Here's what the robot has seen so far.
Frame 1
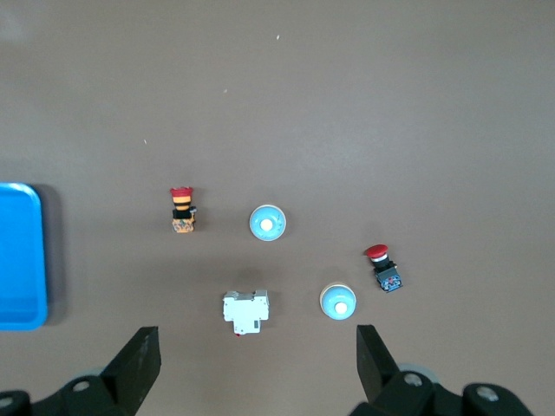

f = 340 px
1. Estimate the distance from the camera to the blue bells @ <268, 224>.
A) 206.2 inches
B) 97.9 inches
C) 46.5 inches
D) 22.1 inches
D
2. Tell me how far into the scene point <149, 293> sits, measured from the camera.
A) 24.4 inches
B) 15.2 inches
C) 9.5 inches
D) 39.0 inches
A
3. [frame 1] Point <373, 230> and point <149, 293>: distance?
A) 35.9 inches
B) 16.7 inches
B
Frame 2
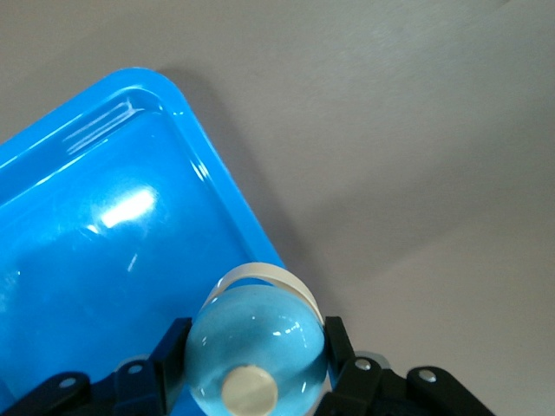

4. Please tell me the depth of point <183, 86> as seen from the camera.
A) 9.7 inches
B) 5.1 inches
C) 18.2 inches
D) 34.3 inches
A
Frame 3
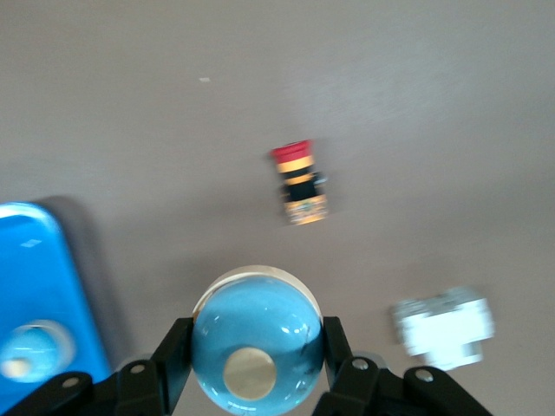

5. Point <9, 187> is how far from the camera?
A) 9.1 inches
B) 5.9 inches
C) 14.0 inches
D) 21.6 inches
C
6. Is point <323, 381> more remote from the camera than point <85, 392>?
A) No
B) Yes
B
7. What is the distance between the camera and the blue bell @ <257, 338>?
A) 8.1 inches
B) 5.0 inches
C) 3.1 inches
B
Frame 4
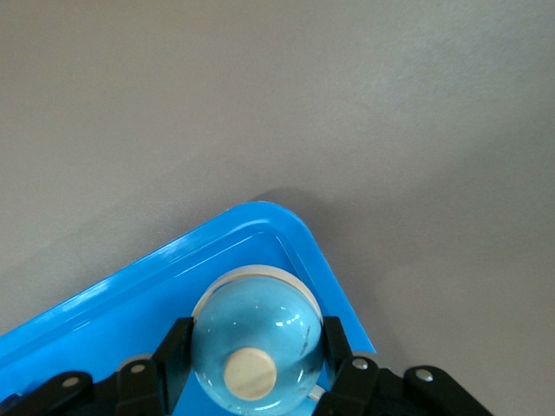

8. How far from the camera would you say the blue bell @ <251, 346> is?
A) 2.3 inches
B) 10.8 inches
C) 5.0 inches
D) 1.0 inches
C
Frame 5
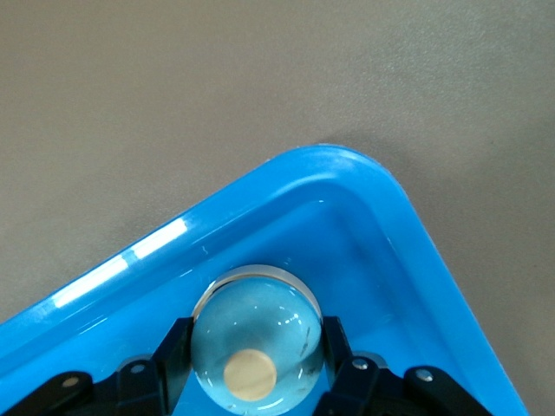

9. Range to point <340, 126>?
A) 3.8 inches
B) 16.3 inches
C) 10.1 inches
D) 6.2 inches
D
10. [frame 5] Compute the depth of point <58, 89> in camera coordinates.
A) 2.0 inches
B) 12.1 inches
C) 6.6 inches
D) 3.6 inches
C
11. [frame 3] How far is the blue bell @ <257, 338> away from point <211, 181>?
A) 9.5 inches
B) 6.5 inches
A
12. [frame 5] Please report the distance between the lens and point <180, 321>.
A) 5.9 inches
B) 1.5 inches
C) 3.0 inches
A
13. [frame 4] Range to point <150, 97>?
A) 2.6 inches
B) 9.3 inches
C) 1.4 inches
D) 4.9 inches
B
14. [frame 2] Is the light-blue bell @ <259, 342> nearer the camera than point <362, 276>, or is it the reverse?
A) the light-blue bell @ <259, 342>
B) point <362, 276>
A
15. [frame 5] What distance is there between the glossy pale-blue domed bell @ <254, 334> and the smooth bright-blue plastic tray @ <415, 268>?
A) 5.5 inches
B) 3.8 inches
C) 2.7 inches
C
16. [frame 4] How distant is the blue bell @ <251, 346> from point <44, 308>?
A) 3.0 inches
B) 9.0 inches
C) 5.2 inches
B
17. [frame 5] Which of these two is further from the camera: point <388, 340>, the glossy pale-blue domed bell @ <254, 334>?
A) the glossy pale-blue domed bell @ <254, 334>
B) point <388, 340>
B
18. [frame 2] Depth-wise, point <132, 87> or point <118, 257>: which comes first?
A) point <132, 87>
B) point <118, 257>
A
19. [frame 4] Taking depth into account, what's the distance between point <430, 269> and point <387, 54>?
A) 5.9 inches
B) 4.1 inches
A
